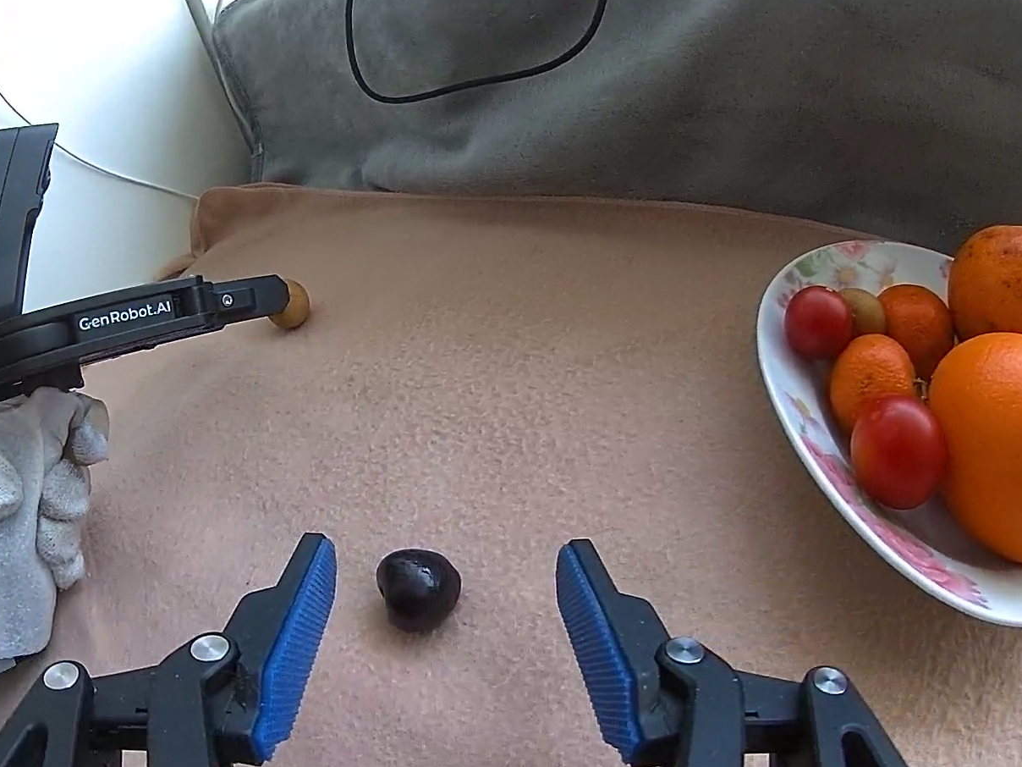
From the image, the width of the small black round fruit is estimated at 23 millimetres.
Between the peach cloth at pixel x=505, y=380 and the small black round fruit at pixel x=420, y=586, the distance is 99 millimetres.
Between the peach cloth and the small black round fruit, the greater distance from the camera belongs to the peach cloth.
